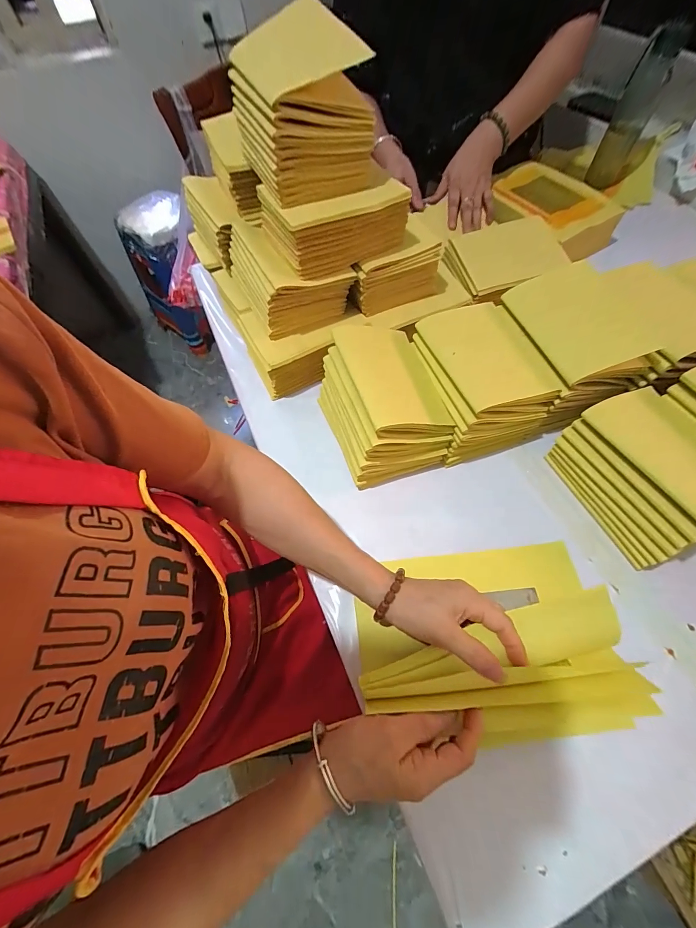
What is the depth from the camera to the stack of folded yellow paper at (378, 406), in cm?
45.7
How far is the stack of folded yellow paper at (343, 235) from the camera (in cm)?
45.6
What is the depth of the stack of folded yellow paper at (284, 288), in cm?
50.4
